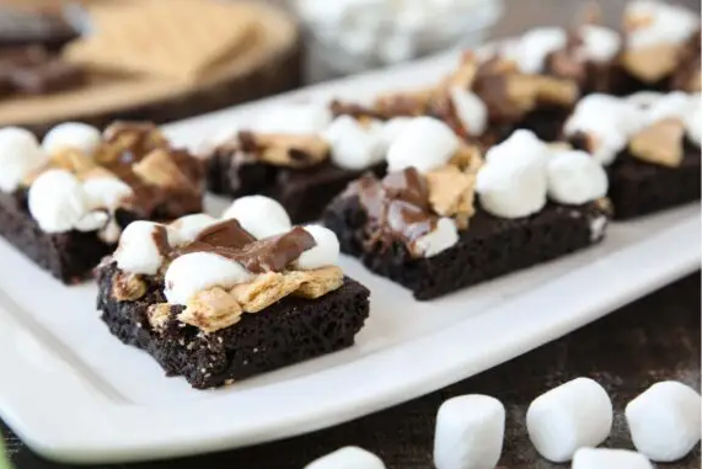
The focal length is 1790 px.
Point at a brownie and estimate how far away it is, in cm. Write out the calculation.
Location: (471, 248)
Endpoints: (343, 250), (599, 238)
Apparent span = √((599 − 343)² + (250 − 238)²) = 256 px
Real span ≈ 4.6 cm
Depth = focal length × real span ÷ apparent span = 1790 × 4.6 ÷ 256 = 32.2 cm
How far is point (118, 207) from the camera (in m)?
0.320
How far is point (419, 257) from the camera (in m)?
0.311
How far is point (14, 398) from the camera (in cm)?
27.1
